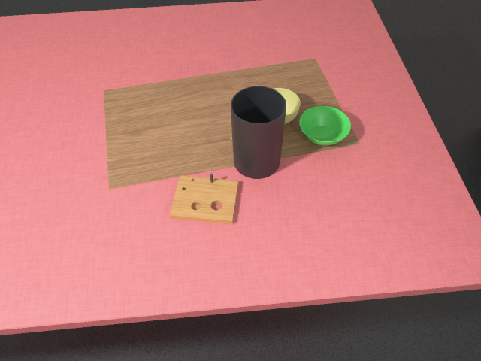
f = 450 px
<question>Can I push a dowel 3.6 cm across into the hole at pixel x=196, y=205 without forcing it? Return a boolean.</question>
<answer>False</answer>
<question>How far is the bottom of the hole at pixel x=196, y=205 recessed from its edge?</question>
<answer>Approx. 1.2 cm</answer>
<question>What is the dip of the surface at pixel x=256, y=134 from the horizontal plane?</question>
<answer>Approx. 89 degrees</answer>
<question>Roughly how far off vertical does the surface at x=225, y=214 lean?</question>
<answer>Approx. 90 degrees</answer>
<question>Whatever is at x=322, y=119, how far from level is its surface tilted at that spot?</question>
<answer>Approx. 50 degrees</answer>
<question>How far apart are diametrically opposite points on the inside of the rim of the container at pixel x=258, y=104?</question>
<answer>Approx. 11.0 cm</answer>
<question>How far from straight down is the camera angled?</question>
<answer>Approx. 38 degrees</answer>
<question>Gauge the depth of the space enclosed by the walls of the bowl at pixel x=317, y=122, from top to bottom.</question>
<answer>Approx. 4.1 cm</answer>
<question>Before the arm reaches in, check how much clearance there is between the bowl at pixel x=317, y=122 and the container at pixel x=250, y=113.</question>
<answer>Approx. 6.5 cm</answer>
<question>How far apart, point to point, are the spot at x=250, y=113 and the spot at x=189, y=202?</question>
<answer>Approx. 24.4 cm</answer>
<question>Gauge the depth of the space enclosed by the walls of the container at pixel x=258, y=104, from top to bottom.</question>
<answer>Approx. 17.8 cm</answer>
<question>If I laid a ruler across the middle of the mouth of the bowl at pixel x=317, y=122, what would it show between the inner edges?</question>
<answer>Approx. 11.8 cm</answer>
